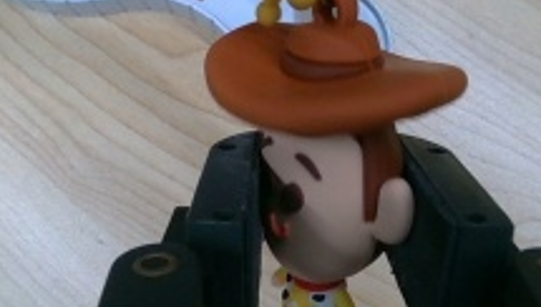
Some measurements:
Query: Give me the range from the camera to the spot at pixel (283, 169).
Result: Around 3.8in
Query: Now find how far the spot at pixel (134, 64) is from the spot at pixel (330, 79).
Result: Around 6.3in
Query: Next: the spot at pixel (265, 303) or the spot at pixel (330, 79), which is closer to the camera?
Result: The spot at pixel (330, 79)
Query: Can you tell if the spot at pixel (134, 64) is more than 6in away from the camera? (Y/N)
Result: Y
